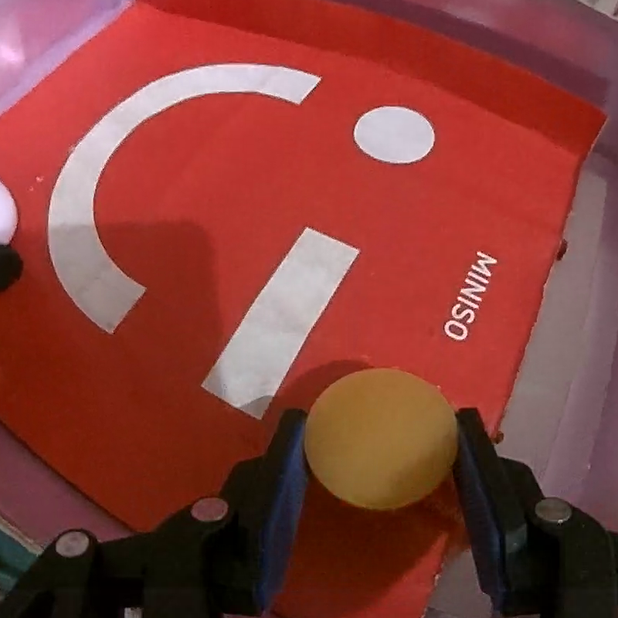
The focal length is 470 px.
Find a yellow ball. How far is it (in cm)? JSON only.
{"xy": [379, 429], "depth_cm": 11.2}
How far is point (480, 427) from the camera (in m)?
0.107
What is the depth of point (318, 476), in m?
0.107
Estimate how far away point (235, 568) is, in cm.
6.6
